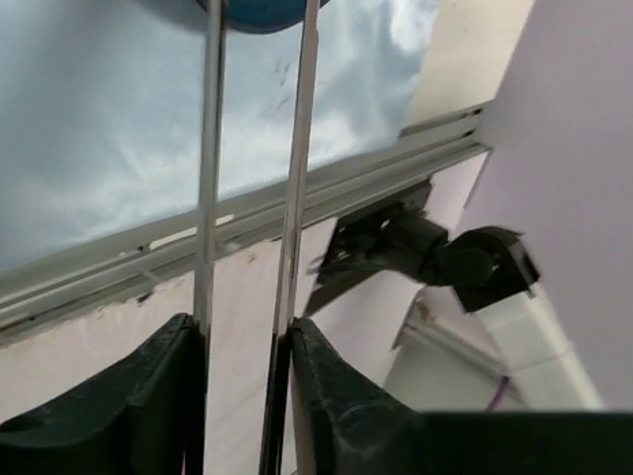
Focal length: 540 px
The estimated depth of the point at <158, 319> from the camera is 12.7 in.
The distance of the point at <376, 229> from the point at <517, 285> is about 5.6 in.
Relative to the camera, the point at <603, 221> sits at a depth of 28.8 in.
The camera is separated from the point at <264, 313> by 17.6 in.
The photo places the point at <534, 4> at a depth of 27.4 in.
